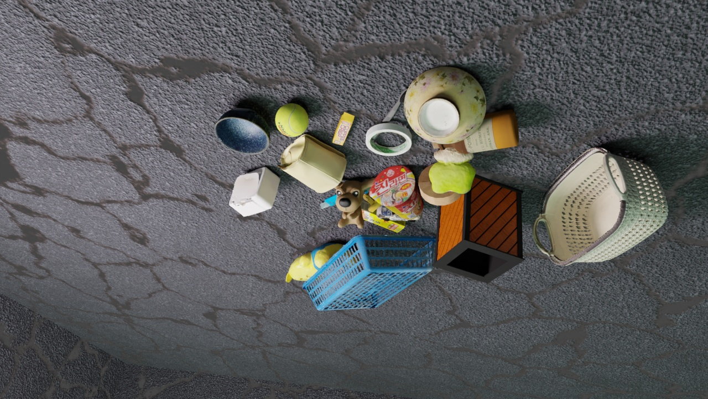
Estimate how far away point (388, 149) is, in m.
1.023
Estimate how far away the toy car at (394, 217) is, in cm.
122.4
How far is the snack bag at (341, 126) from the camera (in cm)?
103.8
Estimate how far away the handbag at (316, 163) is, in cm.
111.0
